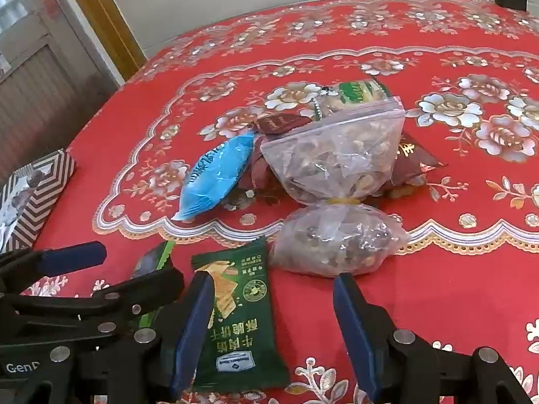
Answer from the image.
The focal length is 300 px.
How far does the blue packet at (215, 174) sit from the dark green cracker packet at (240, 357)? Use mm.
That's roughly 127 mm.

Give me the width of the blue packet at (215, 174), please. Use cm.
3.4 cm wide.

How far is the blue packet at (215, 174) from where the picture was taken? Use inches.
Looks like 8.3 in.

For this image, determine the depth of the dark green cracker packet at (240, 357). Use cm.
Somewhere near 14.0 cm.

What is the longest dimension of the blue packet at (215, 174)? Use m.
Approximately 0.076 m.

